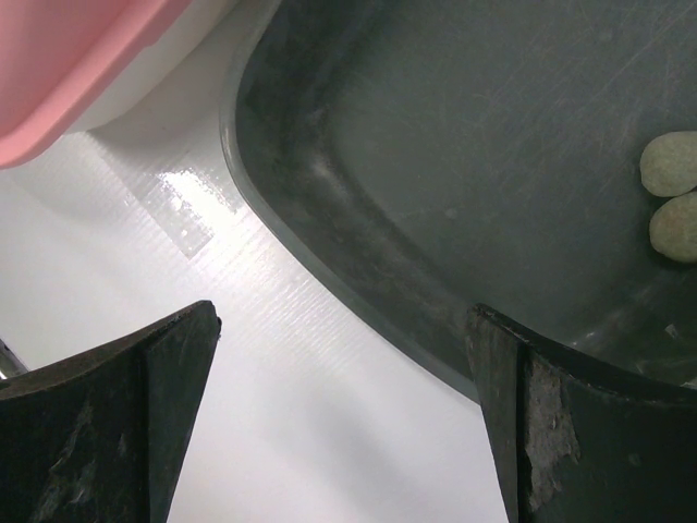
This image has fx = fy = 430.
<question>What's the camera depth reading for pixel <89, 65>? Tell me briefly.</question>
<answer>7 inches, roughly.</answer>
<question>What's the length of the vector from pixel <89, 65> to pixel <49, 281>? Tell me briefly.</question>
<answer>Looks like 8 inches.</answer>
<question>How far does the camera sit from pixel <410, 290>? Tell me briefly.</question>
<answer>10 inches or so.</answer>
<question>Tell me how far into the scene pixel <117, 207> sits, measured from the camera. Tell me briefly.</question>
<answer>I'd say 11 inches.</answer>
